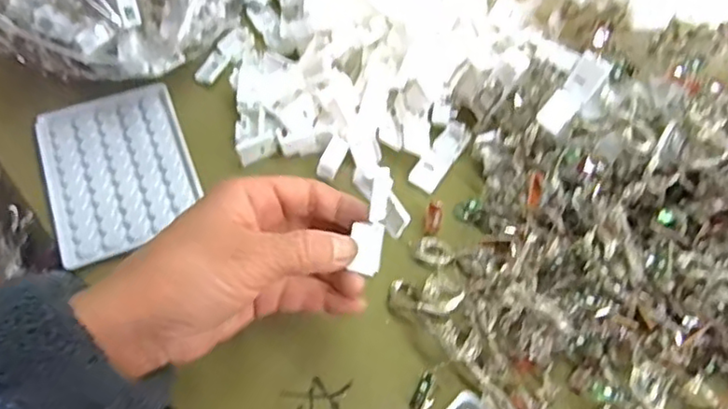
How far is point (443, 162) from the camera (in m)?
0.450
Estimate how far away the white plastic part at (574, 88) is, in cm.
40.5
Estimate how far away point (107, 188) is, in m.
0.441
